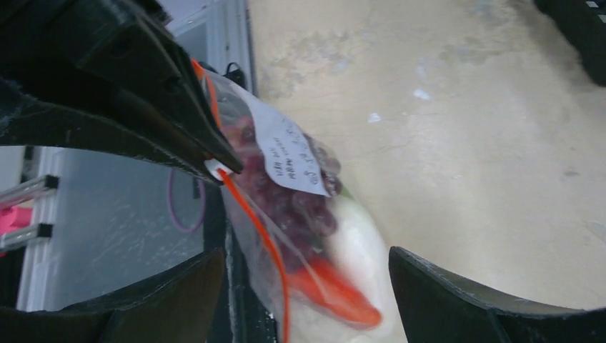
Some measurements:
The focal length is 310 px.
- Moving forward 0.05m along where it's aimed, does the hand stay short of the bag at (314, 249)? Write 1 for yes and 0 for no.
- 1
- The white label — how far ahead of the fingertips along the approach axis, in m?
- 0.094m
- Q: lateral offset of the white label from the end effector's fingertips. In m, please.
- left 0.009m
- Estimate how far the bag sits to the left or right of the gripper tips. In m, please.
- right 0.008m
